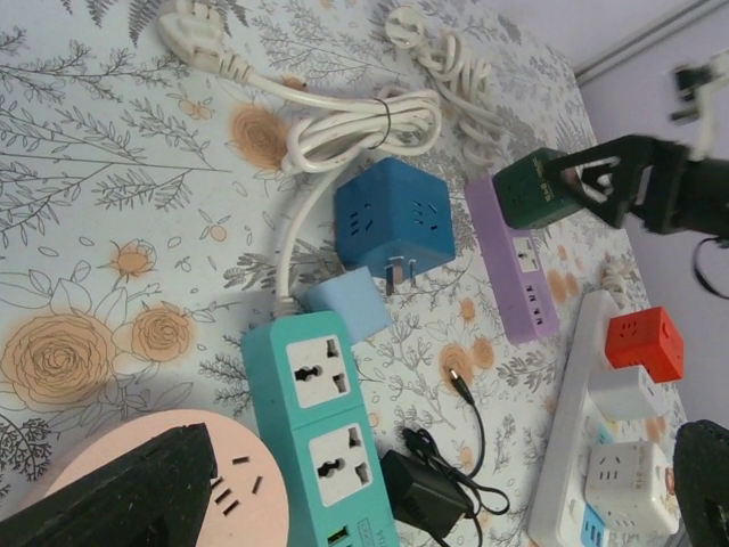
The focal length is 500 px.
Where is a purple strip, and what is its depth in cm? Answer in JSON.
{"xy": [515, 274], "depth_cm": 44.4}
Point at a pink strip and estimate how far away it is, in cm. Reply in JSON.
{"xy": [264, 519], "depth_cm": 22.0}
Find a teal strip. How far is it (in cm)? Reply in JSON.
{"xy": [327, 416], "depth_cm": 25.9}
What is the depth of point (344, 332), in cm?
28.2
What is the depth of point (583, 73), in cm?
86.6
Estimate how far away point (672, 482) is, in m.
0.41
